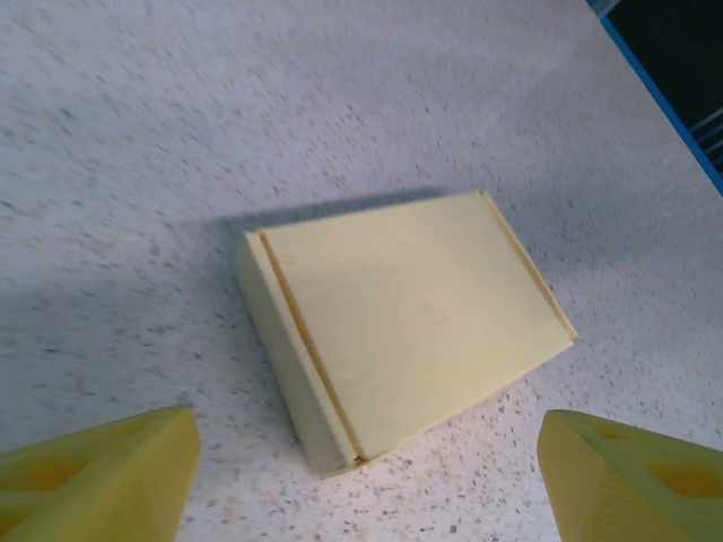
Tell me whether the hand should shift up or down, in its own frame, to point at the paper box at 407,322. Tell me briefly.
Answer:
The gripper should go down.
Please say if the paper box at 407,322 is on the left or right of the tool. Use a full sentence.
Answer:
Relative to the end effector, the paper box at 407,322 falls on the right.
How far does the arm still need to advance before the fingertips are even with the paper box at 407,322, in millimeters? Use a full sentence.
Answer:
For the fingertips to be even with the paper box at 407,322, the arm must advance 96 millimeters.
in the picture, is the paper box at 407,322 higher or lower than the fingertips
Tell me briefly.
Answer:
The paper box at 407,322 is higher in the picture.
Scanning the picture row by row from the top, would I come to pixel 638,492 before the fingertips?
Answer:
No.
